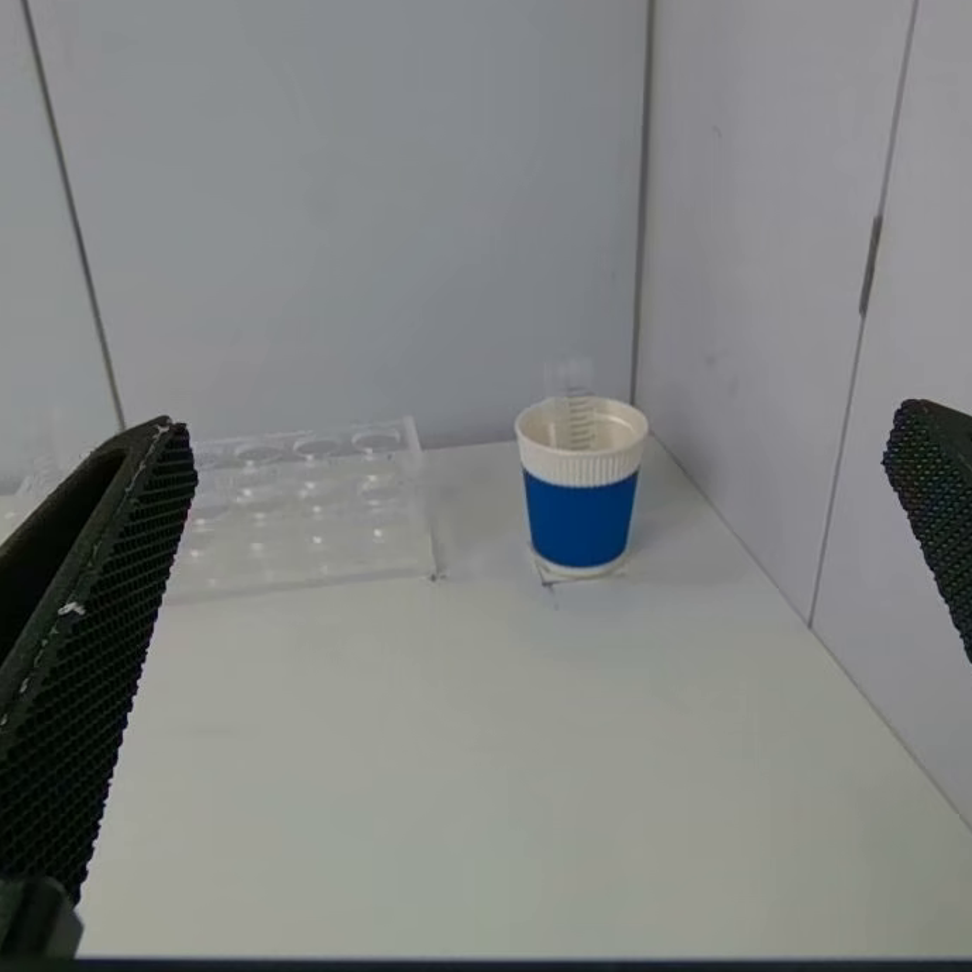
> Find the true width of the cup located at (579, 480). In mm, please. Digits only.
63
